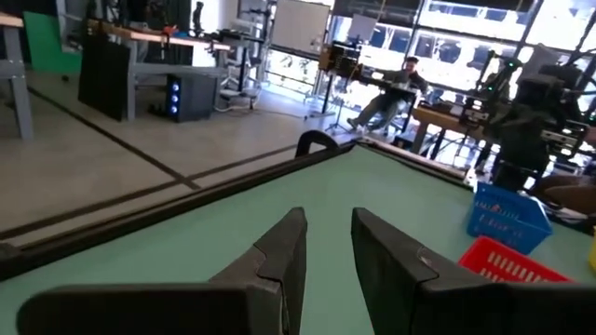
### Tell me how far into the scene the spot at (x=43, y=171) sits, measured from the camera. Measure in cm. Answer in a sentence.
The distance between the lens and the spot at (x=43, y=171) is 184 cm.

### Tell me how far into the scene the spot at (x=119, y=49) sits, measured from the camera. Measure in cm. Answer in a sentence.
The distance between the lens and the spot at (x=119, y=49) is 273 cm.

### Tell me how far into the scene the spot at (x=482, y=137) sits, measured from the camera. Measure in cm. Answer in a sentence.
The distance between the lens and the spot at (x=482, y=137) is 55 cm.

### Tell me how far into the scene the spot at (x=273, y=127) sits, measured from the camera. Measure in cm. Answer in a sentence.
The distance between the lens and the spot at (x=273, y=127) is 379 cm.

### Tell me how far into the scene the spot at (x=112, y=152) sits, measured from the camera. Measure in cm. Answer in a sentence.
The distance between the lens and the spot at (x=112, y=152) is 229 cm.

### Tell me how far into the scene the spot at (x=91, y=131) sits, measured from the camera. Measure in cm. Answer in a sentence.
The distance between the lens and the spot at (x=91, y=131) is 257 cm.

